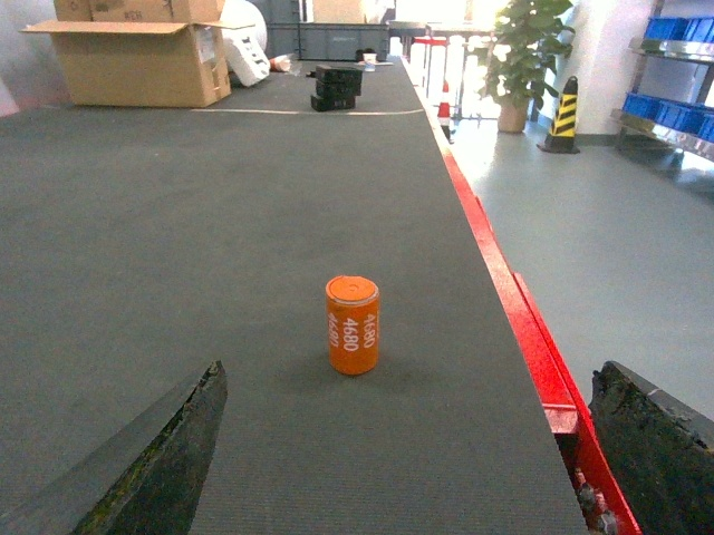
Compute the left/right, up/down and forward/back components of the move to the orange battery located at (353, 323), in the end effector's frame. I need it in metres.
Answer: Measured from the fingertips in gripper coordinates, the orange battery located at (353, 323) lies 0.022 m to the left, 0.151 m down and 0.229 m forward.
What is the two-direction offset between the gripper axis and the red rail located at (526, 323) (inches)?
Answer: To center the red rail located at (526, 323) on the tool axis, the gripper moves 6.2 in to the right and 8.2 in down.
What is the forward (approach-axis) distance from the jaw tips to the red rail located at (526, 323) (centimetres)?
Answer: Roughly 31.1 cm ahead of the tips.
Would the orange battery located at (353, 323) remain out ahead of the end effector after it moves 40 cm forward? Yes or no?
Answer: no
